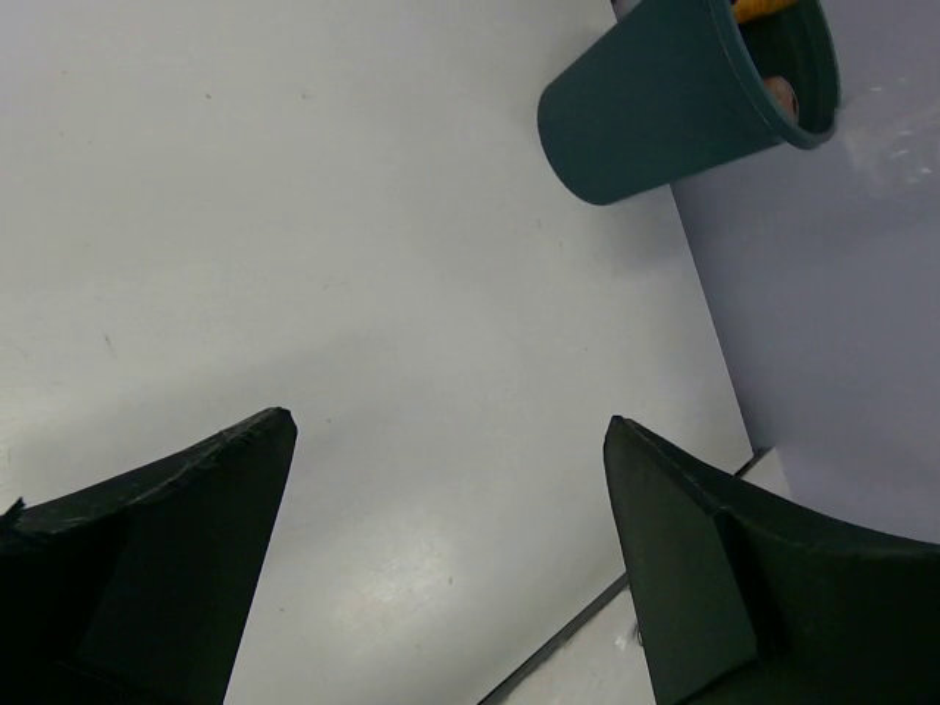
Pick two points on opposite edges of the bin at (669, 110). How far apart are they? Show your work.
True size ~ 30.7 cm
Edges: (538, 126), (832, 45)
Apparent size = sqrt((832 - 538)**2 + (126 - 45)**2) = 305 px
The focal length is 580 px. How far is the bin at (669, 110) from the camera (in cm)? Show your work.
Distance = focal length * true size / apparent size = 580 * 30.7 / 305 = 58.4 cm
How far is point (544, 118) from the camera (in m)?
0.657
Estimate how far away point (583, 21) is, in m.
0.752
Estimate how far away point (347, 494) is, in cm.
45.7
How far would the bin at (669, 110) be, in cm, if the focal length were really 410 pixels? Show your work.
Distance = focal length * true size / apparent size = 410 * 30.7 / 305 = 41.3 cm
